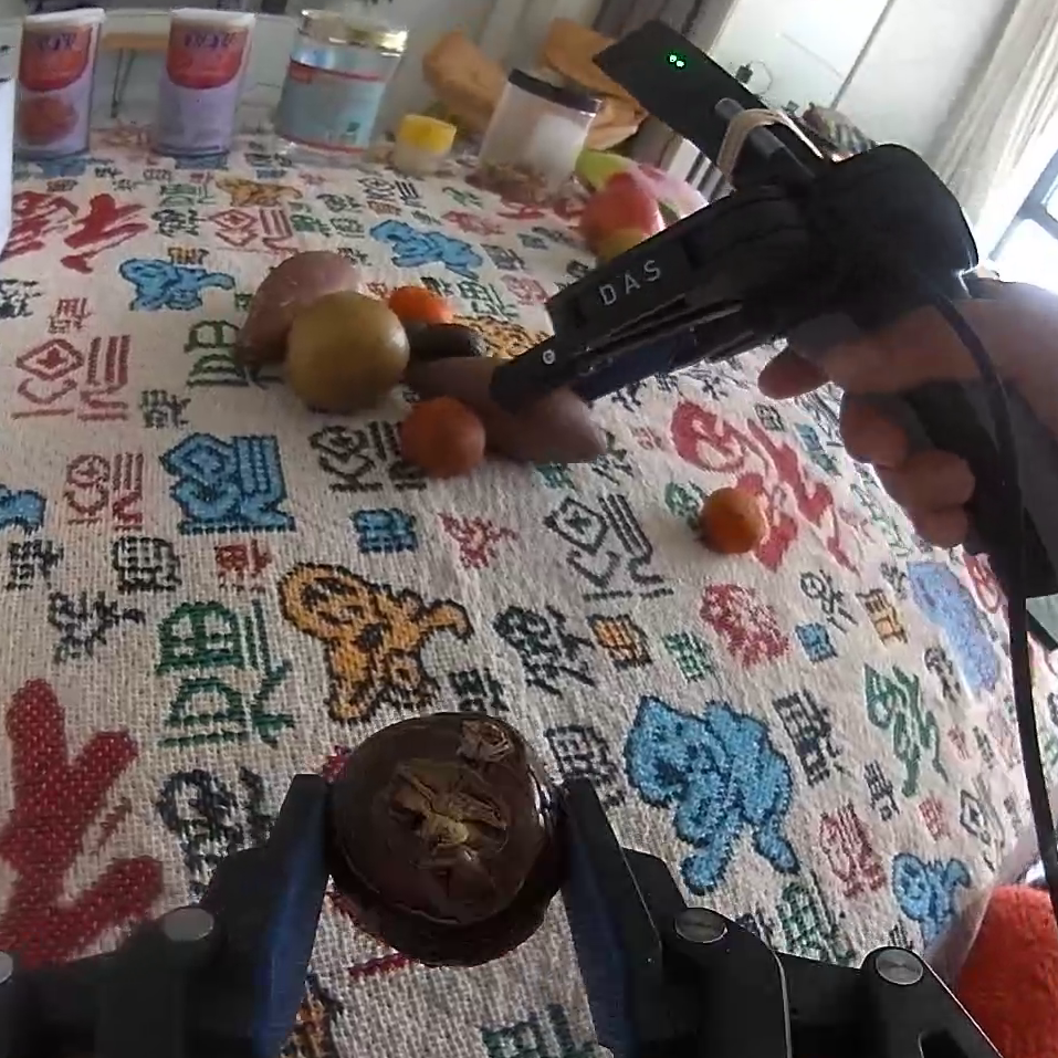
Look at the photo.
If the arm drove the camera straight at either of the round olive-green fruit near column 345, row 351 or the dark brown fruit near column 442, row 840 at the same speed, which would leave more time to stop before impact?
The round olive-green fruit
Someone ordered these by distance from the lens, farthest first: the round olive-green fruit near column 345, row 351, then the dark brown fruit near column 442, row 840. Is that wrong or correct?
Correct
